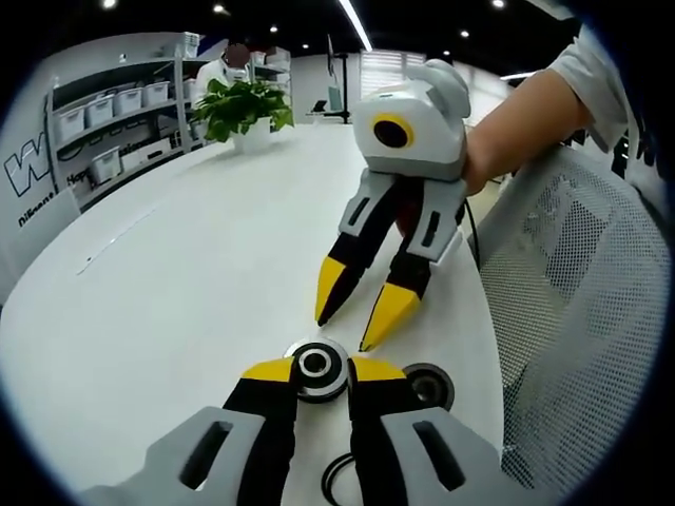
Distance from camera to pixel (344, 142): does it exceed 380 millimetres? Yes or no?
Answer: Yes.
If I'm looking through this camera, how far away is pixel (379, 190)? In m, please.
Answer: Roughly 0.166 metres from the viewpoint.
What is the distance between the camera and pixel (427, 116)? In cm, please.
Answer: Looks like 10.1 centimetres.
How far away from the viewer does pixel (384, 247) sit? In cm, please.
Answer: Looks like 24.7 centimetres.
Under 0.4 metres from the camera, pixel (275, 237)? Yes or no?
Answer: Yes.
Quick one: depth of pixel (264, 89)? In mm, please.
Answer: It's roughly 583 millimetres from the lens.
